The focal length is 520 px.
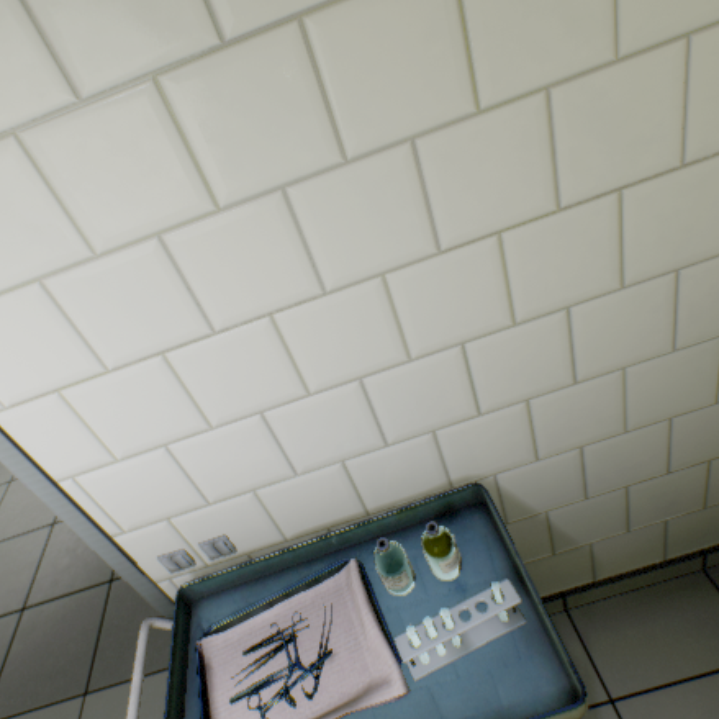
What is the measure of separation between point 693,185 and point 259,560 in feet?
4.59

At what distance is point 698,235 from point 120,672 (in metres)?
2.69

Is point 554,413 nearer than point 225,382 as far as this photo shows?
No

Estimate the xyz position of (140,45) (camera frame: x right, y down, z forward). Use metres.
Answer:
(-0.34, -0.49, 0.74)

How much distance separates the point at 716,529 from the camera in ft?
6.38

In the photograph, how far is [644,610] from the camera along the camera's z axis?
2.02 m

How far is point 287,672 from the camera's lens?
1346 millimetres

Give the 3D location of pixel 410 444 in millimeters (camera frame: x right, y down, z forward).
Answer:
(127, 214, 1419)

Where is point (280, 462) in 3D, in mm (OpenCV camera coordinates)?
(-208, 258, 1378)

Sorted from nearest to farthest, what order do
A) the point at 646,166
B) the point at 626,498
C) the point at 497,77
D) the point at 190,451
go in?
the point at 497,77, the point at 646,166, the point at 190,451, the point at 626,498

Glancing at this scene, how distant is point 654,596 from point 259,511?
1483 millimetres

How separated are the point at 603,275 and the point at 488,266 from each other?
10.8 inches

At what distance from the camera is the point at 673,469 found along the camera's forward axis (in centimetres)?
169

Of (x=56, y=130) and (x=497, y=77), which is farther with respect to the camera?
(x=497, y=77)

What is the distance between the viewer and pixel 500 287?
1156 millimetres

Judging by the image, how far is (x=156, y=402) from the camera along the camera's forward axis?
1.18 metres

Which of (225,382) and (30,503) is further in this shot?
(30,503)

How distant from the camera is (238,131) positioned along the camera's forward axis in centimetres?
85

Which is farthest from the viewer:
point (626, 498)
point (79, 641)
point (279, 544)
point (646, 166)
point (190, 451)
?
point (79, 641)

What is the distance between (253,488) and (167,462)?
24 centimetres

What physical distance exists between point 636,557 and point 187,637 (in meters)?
1.50

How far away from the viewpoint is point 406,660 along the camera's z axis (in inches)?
47.7

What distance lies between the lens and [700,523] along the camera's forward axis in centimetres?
190
